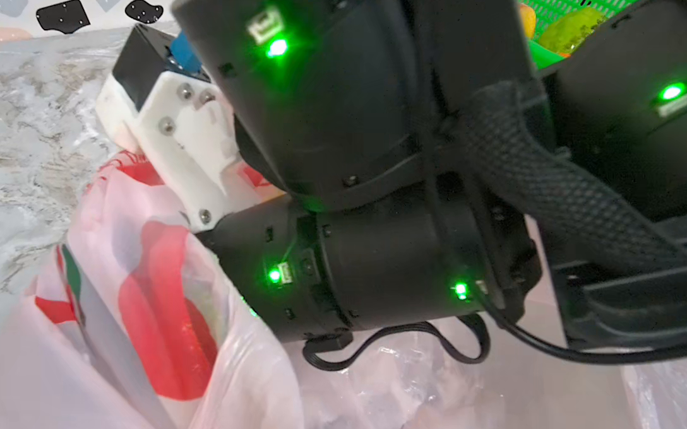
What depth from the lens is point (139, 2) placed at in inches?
21.75

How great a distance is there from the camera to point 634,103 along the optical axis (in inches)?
4.60

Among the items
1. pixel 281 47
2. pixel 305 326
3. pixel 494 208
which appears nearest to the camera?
pixel 281 47

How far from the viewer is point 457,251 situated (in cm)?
12.3

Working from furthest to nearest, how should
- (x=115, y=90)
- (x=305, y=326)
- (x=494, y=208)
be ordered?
(x=115, y=90) → (x=305, y=326) → (x=494, y=208)

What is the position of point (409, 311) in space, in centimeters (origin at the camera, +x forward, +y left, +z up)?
(13.5, -1.9, -2.9)

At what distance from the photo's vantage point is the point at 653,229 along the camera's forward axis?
10.0 cm

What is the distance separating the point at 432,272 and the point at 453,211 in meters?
0.017

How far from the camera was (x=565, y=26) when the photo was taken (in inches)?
21.38

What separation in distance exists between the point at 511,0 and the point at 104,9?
0.591 m

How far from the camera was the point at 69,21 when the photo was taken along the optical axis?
20.17 inches

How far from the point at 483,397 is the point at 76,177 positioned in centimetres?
34.6

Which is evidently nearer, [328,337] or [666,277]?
[666,277]

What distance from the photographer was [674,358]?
111 millimetres

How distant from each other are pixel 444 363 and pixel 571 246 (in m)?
0.201

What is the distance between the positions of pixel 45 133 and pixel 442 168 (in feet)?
1.282

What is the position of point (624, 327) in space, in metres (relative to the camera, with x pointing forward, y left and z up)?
(0.107, -0.063, -0.025)

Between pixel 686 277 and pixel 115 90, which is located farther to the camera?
pixel 115 90

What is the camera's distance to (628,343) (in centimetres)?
10.9

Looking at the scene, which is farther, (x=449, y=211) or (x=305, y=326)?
(x=305, y=326)

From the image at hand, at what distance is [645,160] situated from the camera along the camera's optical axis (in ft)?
0.355

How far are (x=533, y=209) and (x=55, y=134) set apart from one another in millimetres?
404

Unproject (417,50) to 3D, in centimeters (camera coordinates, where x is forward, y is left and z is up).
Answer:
(9.5, -1.4, 3.0)
